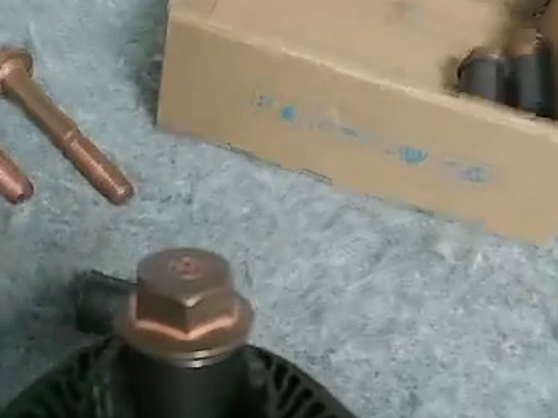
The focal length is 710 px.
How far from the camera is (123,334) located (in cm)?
9.9

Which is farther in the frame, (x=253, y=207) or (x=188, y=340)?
(x=253, y=207)

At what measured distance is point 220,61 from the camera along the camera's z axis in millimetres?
236

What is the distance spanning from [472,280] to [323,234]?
5.4 cm

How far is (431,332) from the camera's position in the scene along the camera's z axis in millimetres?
237

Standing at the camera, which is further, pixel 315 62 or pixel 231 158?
pixel 231 158

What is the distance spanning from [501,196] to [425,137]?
37 millimetres

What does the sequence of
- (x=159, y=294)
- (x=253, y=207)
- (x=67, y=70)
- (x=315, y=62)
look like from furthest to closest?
(x=67, y=70) > (x=253, y=207) > (x=315, y=62) > (x=159, y=294)

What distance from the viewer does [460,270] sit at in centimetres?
25.6

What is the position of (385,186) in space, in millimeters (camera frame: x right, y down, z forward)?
(39, -8, 264)

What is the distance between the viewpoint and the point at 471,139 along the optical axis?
23.9 cm

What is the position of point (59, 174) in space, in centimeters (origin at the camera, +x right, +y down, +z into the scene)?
(-7.6, -1.2, 24.4)

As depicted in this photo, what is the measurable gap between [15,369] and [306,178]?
0.406 ft

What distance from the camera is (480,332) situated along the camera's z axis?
241 mm

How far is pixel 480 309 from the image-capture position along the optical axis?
24.8cm

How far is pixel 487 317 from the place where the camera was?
24.6 centimetres

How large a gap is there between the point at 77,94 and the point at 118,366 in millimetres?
185
